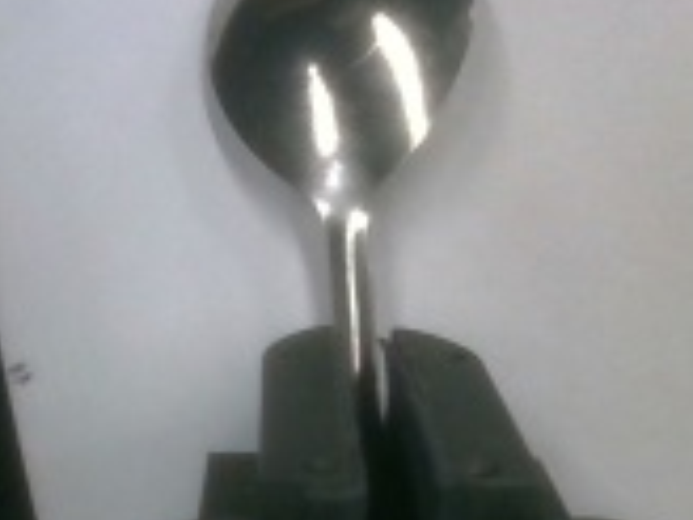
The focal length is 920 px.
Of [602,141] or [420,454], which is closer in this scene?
[420,454]

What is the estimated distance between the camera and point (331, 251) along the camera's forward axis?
119mm

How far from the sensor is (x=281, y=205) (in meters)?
0.127

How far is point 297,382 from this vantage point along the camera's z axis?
88 mm

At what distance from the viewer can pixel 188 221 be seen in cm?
12.5

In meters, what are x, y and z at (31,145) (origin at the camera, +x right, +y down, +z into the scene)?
(-0.044, -0.016, 0.128)

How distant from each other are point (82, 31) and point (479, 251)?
0.217 ft

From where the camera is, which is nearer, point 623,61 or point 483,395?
point 483,395

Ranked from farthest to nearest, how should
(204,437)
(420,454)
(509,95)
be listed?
(509,95) > (204,437) > (420,454)

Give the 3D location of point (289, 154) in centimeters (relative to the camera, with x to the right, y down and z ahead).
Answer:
(-0.7, -1.1, 10.3)

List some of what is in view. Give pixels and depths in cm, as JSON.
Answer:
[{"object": "shiny metal spoon", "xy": [348, 40], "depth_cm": 10.4}]

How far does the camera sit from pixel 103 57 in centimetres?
13.4

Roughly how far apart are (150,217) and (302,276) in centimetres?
2.3

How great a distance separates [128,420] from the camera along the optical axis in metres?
0.114

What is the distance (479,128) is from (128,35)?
0.173ft

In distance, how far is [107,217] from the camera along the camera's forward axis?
125mm

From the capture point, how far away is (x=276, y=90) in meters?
0.103

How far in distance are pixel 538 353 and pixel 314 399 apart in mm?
45
